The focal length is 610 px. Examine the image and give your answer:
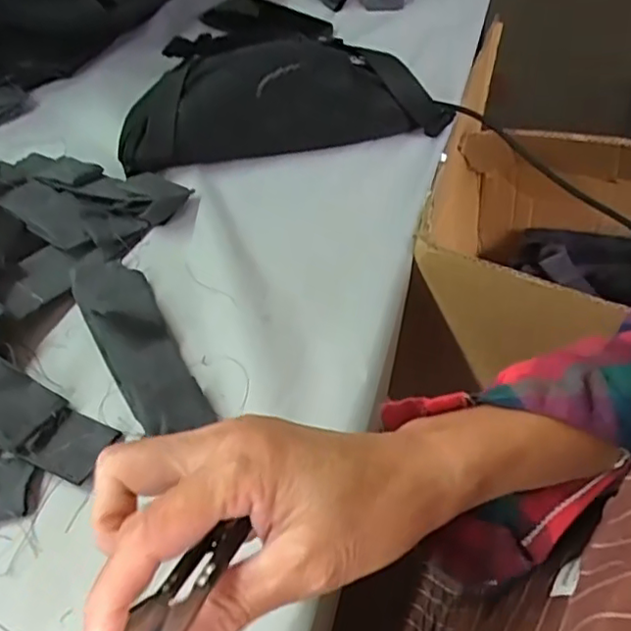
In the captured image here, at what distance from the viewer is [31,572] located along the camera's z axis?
354mm

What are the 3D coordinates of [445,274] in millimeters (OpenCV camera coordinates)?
(100, -31, 470)

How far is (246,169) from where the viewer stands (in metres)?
0.57

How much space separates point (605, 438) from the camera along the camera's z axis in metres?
0.27

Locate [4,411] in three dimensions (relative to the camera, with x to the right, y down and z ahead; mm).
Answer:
(-202, 62, 396)

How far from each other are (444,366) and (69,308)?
1.117 ft

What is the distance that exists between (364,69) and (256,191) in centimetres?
15.4

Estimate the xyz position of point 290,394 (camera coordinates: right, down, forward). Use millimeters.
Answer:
(-17, 54, 417)

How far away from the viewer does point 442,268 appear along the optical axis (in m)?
0.47

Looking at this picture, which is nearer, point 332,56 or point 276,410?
point 276,410

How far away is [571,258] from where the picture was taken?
946mm

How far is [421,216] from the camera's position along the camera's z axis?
1.676 feet

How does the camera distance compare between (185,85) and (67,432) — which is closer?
(67,432)

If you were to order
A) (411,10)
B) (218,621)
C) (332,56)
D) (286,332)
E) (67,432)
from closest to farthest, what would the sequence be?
(218,621), (67,432), (286,332), (332,56), (411,10)

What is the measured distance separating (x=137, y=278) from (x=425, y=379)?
11.28 inches

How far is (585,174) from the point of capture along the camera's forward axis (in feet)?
2.81

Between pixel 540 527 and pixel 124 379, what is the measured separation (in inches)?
10.56

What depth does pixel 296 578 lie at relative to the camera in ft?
0.66

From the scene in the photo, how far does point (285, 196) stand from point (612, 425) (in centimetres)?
36.5

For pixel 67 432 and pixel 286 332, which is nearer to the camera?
pixel 67 432

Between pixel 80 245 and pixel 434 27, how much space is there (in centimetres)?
50.8

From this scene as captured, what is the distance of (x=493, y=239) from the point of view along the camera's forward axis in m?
1.03

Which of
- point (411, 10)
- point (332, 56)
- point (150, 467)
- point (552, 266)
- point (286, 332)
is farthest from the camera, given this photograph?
point (552, 266)
